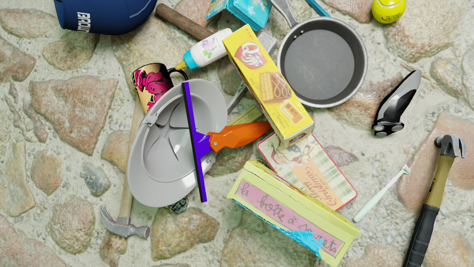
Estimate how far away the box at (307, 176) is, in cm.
70.5
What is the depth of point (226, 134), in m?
0.671
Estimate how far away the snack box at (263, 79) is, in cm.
66.4
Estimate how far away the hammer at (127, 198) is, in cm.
78.0
